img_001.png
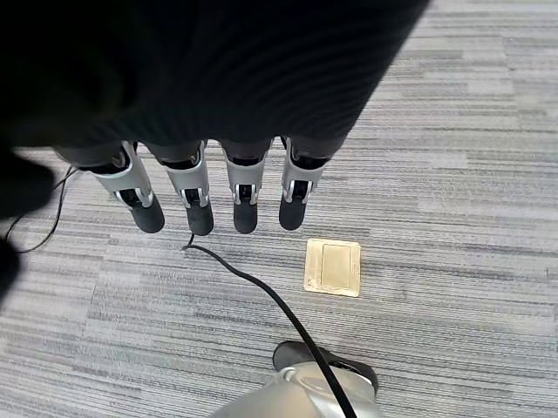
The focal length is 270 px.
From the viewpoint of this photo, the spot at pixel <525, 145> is 607 mm away.
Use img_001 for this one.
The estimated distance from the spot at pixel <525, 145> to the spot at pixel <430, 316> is 441 mm.
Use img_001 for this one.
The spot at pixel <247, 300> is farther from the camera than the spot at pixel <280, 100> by 527 mm.
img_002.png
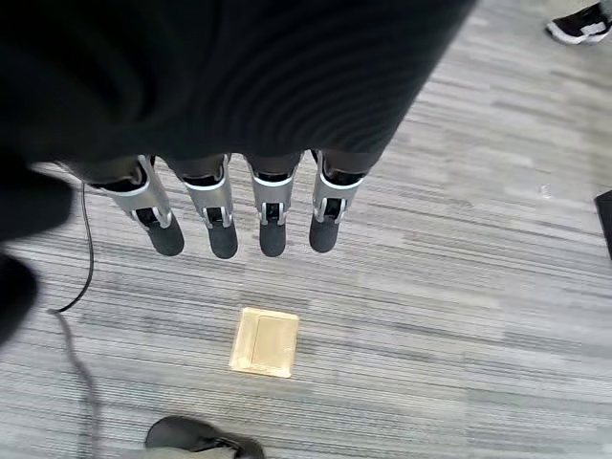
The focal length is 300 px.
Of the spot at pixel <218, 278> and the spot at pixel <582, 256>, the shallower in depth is the spot at pixel <218, 278>.
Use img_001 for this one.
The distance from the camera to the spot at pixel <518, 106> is 632 mm.
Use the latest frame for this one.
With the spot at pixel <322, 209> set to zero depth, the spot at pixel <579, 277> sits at 584 mm.
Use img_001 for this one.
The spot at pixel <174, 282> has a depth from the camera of 641 mm.
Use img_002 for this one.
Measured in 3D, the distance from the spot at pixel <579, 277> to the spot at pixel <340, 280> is 587 mm.
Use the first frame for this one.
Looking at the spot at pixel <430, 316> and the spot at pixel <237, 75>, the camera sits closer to the spot at pixel <237, 75>.
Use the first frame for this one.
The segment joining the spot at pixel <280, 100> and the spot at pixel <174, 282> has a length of 632 mm.
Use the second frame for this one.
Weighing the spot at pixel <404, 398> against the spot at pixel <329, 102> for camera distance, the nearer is the spot at pixel <329, 102>.
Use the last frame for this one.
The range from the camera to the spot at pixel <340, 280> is 647 mm.
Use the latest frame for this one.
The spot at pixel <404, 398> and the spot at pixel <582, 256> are 590 mm apart.
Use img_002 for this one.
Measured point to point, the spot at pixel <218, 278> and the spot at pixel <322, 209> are 516 mm apart.
